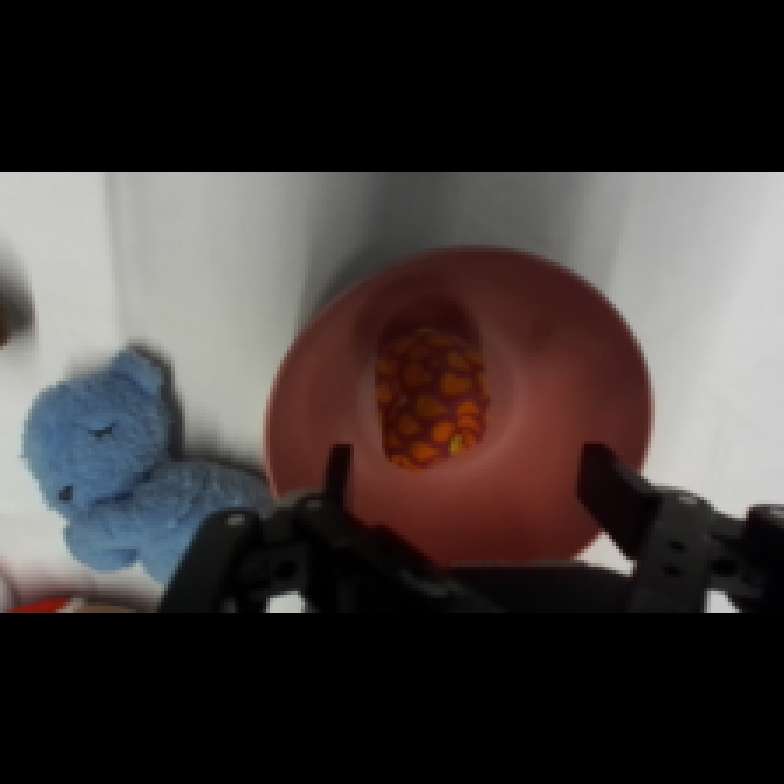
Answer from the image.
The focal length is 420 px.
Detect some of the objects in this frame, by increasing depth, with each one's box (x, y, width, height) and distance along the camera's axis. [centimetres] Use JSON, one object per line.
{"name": "blue teddy bear", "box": [24, 350, 249, 234], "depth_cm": 19.7}
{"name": "red object", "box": [266, 248, 385, 319], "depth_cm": 22.0}

